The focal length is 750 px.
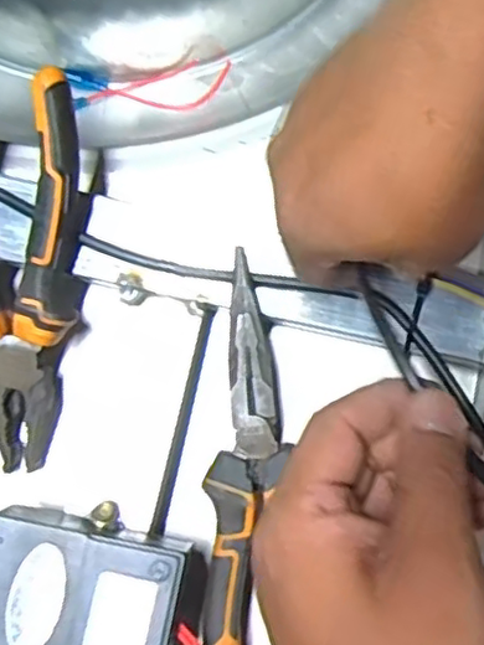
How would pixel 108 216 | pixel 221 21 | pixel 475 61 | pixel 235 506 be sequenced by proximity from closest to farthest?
pixel 475 61 < pixel 235 506 < pixel 108 216 < pixel 221 21

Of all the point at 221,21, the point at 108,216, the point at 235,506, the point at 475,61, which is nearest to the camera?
the point at 475,61

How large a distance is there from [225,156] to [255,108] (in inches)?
2.35

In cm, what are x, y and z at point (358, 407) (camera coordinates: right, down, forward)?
(3.9, 2.9, 25.7)

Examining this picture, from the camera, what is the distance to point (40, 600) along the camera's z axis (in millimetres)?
298

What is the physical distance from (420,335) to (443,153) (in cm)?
13.5

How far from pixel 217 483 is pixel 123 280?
0.100 m

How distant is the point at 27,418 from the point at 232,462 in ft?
0.307

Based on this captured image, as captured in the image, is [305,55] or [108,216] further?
[305,55]

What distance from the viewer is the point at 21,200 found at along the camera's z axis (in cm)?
35.3

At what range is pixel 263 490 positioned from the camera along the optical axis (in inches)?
12.65

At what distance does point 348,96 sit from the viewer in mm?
223

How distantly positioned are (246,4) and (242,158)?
97mm

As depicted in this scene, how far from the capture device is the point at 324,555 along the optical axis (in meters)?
0.221

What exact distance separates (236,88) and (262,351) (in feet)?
0.587

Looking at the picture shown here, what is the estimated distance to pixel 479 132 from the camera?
8.18 inches

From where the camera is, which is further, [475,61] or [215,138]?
[215,138]

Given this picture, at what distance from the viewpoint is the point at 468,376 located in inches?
13.75

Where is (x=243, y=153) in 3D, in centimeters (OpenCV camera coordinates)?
(0.1, -8.4, 37.0)

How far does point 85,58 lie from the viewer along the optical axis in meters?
0.426

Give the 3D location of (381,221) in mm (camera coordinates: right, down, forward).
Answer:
(44, -32, 232)

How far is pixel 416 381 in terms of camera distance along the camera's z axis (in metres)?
0.262

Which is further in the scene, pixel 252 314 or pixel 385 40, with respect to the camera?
pixel 252 314
